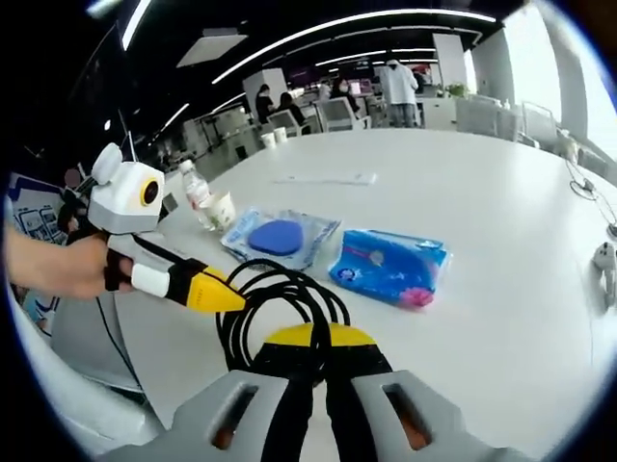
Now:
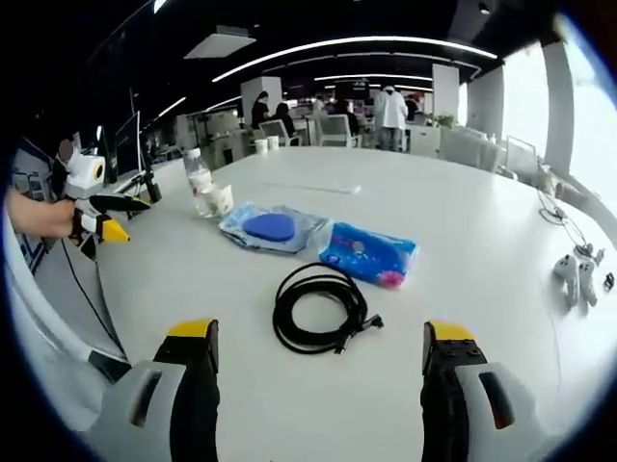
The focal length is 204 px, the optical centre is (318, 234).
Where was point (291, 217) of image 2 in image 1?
[298, 223]
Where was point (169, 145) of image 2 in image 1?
[181, 152]
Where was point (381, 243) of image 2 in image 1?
[404, 250]
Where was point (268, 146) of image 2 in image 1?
[275, 140]
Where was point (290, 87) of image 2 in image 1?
[294, 75]
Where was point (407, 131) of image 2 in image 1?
[419, 104]
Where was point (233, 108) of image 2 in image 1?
[239, 105]
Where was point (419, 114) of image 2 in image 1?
[428, 86]
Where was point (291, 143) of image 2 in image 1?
[302, 132]
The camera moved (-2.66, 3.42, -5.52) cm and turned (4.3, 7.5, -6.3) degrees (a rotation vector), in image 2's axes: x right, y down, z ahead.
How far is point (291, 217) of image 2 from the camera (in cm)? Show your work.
Match in image 1: (298, 223)
Lens distortion: small
Without the rotation = (298, 223) rotated by (-4.3, -7.5, 6.3) degrees = (271, 235)
Parallax in x = 271 - 291 = -20 px
Pixels from centre = 271 - 318 = -47 px
Depth = (focal length · move right - pixels from centre · move ahead) / parallax = (204 · (-2.66) - (-47) · (-5.52)) / (-20) = (-542.64 - 259.44) / (-20) = -802.08 / (-20) = 40.1 cm
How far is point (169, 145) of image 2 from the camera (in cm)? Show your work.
Match in image 1: (181, 152)
Lens distortion: too large to triangulate
Depth by eye ≈ 366.1 cm
